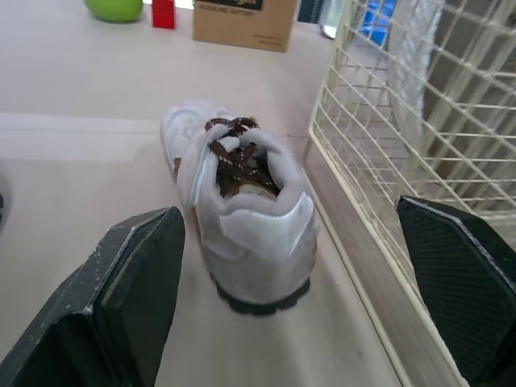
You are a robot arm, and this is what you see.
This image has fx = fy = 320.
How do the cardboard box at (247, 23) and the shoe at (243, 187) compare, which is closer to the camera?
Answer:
Out of the cardboard box at (247, 23) and the shoe at (243, 187), closest to the camera is the shoe.
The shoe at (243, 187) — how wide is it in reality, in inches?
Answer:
Width-wise, the shoe at (243, 187) comes in at 2.1 in.
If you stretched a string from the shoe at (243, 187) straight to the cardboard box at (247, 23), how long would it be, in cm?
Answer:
A string stretched from the shoe at (243, 187) to the cardboard box at (247, 23) would measure 32.9 cm.
